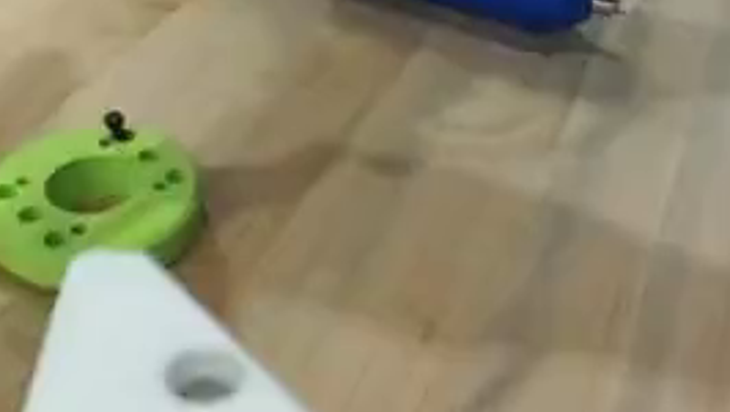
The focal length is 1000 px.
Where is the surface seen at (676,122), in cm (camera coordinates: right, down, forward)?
(15.4, -4.2, 49.9)

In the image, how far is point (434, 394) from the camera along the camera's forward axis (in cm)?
36.2

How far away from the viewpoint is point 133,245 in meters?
0.381

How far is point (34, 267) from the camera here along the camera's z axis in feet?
1.234

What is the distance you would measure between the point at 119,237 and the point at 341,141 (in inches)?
5.05

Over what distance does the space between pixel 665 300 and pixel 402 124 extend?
0.495 feet

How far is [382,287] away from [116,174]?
123 mm

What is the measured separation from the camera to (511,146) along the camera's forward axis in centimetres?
47.7

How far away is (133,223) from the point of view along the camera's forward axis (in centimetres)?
39.0

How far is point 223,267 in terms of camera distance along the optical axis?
402 mm

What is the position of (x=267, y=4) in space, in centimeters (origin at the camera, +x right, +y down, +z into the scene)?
(-5.7, -11.7, 57.0)

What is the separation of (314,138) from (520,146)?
98mm

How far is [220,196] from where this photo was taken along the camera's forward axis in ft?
1.431

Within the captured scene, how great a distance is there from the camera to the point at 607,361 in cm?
37.9

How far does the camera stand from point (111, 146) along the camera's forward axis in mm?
427

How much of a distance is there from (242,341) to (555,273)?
13.1 centimetres

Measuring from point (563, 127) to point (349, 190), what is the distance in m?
0.119

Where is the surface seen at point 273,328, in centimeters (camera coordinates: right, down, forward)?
(-3.5, 4.5, 37.9)
